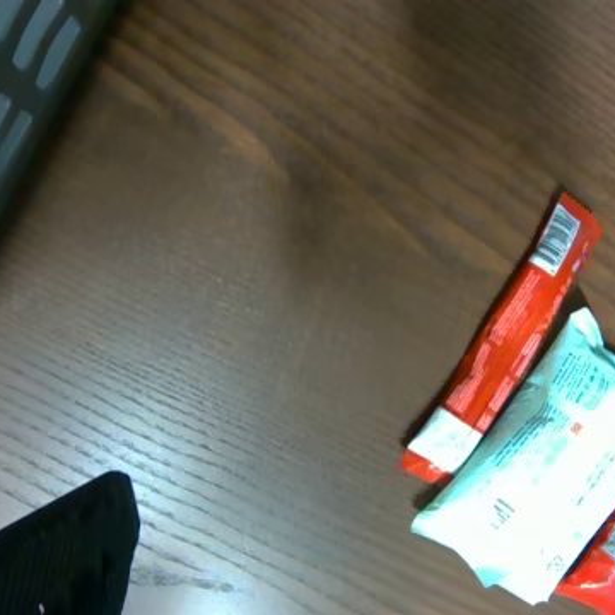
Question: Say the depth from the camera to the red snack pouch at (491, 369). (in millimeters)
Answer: 268

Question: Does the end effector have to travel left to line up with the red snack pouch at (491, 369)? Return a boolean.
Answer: false

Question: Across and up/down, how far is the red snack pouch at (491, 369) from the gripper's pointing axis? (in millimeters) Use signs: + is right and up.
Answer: (54, -72)

